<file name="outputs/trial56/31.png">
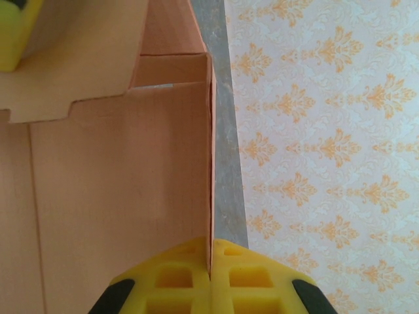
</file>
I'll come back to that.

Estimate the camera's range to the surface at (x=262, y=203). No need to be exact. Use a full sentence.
The estimated depth of the surface at (x=262, y=203) from the camera is 47cm.

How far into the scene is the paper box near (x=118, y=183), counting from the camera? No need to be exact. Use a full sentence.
The paper box near (x=118, y=183) is at a depth of 10cm.

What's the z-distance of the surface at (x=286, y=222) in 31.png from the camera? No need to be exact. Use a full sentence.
The distance from the camera to the surface at (x=286, y=222) in 31.png is 46cm.

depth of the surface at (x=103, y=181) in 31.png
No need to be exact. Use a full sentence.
The surface at (x=103, y=181) in 31.png sits 10cm from the camera.

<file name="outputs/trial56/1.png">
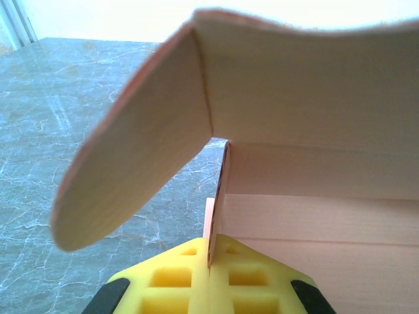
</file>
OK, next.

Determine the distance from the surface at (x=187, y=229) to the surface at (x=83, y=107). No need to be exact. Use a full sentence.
The surface at (x=187, y=229) and the surface at (x=83, y=107) are 22cm apart.

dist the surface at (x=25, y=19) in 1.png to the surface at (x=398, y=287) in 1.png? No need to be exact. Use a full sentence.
The 3D distance between the surface at (x=25, y=19) in 1.png and the surface at (x=398, y=287) in 1.png comes to 73cm.

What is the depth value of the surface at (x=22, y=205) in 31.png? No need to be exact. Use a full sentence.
The surface at (x=22, y=205) in 31.png lies at roughly 11cm from the camera.

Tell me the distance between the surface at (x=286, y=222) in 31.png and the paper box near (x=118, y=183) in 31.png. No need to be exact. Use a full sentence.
The paper box near (x=118, y=183) in 31.png lies at a distance from the surface at (x=286, y=222) in 31.png of about 41cm.

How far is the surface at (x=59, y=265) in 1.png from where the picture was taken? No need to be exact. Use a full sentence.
The distance from the camera to the surface at (x=59, y=265) in 1.png is 16cm.

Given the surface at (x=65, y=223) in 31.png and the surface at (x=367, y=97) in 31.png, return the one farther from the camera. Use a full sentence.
Measured from the camera, the farther of the surface at (x=65, y=223) in 31.png and the surface at (x=367, y=97) in 31.png is the surface at (x=367, y=97) in 31.png.

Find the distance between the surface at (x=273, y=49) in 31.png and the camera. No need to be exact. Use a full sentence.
Judging by eye, the surface at (x=273, y=49) in 31.png is 39cm from the camera.

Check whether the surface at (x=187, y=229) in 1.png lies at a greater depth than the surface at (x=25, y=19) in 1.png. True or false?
false

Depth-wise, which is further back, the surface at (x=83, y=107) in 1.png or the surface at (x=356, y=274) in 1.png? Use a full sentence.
Out of the surface at (x=83, y=107) in 1.png and the surface at (x=356, y=274) in 1.png, the one further from the camera is the surface at (x=83, y=107) in 1.png.

